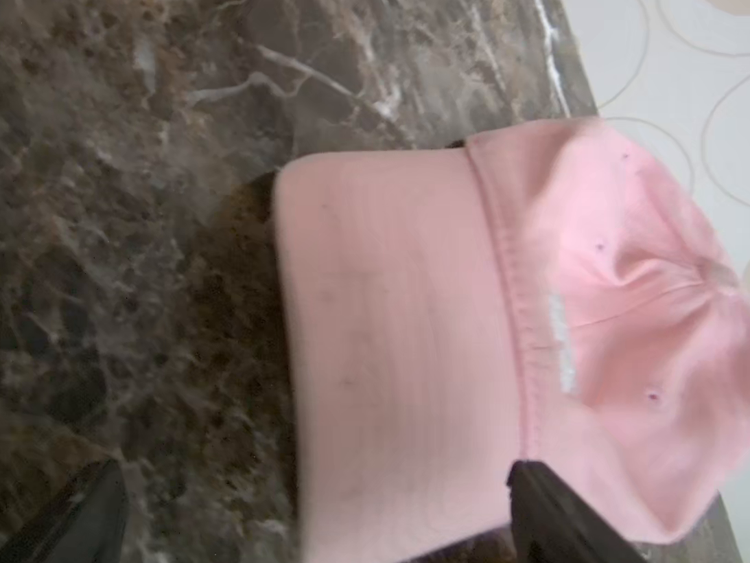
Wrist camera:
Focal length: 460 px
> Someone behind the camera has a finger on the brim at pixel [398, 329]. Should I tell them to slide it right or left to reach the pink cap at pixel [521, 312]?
right
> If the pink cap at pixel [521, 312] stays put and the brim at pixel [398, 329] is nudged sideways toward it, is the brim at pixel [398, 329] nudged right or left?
right
